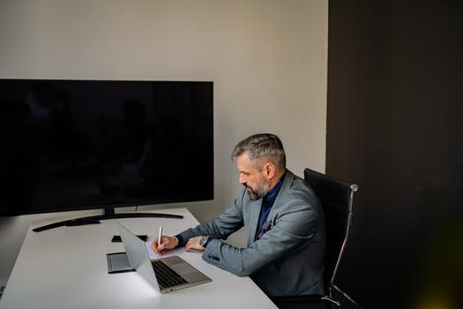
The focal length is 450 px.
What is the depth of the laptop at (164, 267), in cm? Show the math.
Edges: (116, 229), (211, 281)
Actual span ≈ 42.3 cm
Apparent span = √((211 - 116)² + (281 - 229)²) = 108 px
Depth = focal length · actual span / apparent span = 450 · 42.3 / 108 = 176.2 cm
